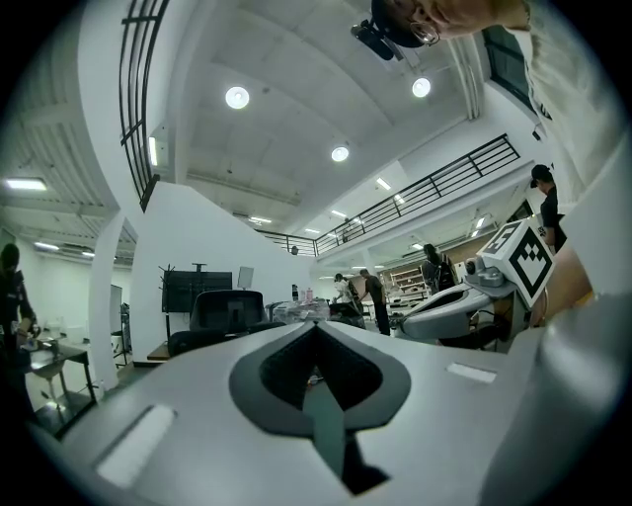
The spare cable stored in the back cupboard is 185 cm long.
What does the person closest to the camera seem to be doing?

Handling or operating a gripper device

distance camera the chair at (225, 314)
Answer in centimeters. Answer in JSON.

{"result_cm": 52}

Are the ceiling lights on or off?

The ceiling lights are on.

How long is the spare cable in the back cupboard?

The spare cable is 185 cm long.

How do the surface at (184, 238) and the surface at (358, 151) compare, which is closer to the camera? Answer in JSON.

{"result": "surface at (184, 238)"}

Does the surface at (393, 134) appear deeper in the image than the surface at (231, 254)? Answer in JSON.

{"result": true}

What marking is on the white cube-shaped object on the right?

It has black-and-white square patterns that look like printed tracking markers.

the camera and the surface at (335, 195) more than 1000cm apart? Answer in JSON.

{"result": false}

